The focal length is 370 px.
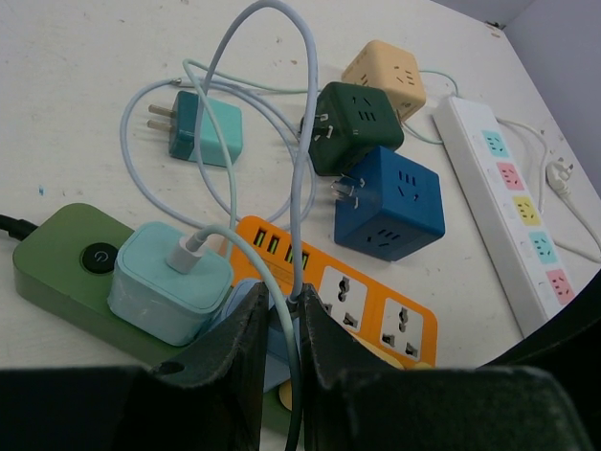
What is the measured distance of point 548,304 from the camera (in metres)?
0.340

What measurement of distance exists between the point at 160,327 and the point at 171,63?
0.704 feet

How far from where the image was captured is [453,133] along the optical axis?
1.348ft

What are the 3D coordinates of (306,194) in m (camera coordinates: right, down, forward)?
(0.005, -0.024, 0.298)

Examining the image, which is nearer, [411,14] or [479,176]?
[479,176]

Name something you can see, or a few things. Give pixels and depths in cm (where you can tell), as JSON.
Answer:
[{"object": "light blue charger", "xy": [233, 306]}, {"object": "dark green cube", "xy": [357, 125], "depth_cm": 27.3}, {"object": "tan cube", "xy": [386, 74], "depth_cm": 32.3}, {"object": "loose teal plug", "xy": [205, 130], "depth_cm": 24.3}, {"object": "blue cube adapter", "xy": [390, 201], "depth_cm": 25.1}, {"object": "teal charger", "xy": [170, 284], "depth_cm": 14.7}]

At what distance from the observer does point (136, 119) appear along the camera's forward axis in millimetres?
253

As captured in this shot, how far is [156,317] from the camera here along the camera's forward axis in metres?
0.156

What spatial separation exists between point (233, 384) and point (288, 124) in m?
0.282

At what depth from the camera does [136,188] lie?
23.3 centimetres

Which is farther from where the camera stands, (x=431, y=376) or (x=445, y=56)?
(x=445, y=56)

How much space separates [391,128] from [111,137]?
0.656ft

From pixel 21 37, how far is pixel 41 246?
0.515 ft

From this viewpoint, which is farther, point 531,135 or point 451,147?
point 531,135

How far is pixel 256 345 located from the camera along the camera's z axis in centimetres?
9.4

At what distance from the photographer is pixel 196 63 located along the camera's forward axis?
11.72 inches

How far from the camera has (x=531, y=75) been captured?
0.719 m

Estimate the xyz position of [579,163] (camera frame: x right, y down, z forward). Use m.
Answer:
(0.499, -0.111, 0.654)
